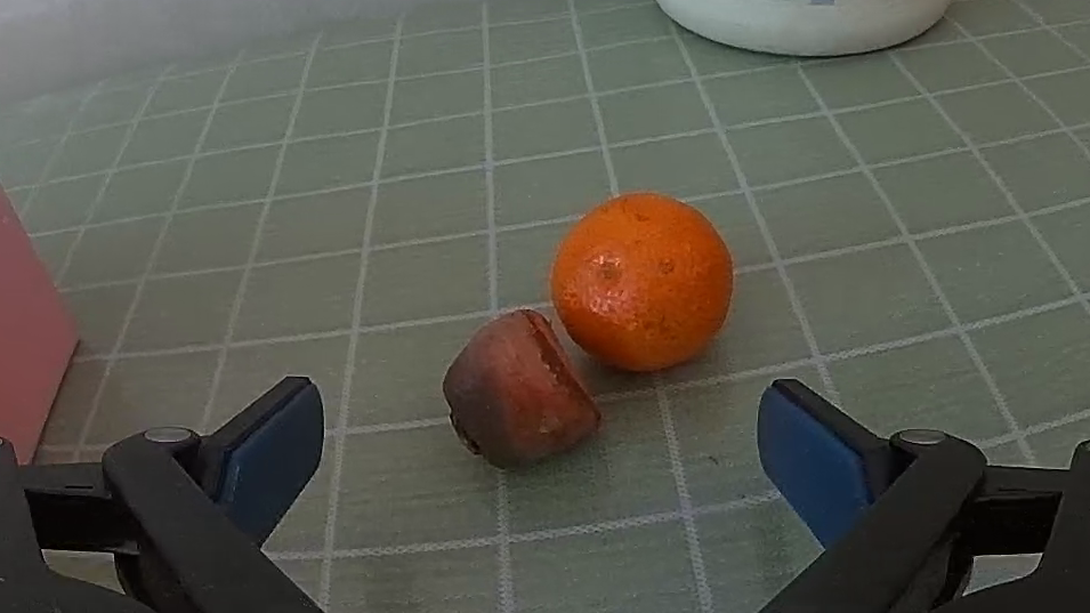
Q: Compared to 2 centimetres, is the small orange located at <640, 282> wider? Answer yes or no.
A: yes
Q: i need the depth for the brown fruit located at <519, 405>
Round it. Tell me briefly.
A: Its depth is about 16 centimetres.
